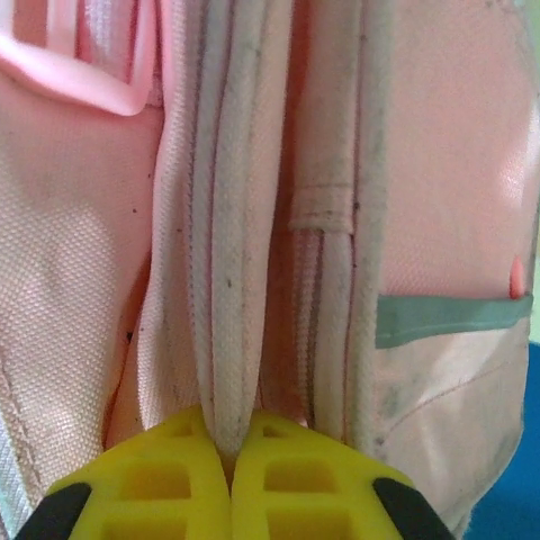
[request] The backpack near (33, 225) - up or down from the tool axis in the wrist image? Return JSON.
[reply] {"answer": "up"}
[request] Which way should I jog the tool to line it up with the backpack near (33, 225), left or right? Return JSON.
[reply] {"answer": "left"}
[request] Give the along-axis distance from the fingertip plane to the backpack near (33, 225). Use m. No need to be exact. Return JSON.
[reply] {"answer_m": 0.01}
